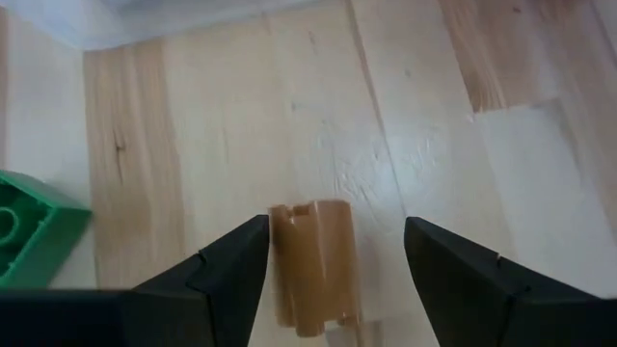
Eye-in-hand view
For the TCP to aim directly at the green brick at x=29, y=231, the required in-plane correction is 11.3cm to the left and 0.4cm down.
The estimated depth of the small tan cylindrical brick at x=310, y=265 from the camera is 10.9cm.
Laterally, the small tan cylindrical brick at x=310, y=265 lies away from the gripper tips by 1.0cm to the left.
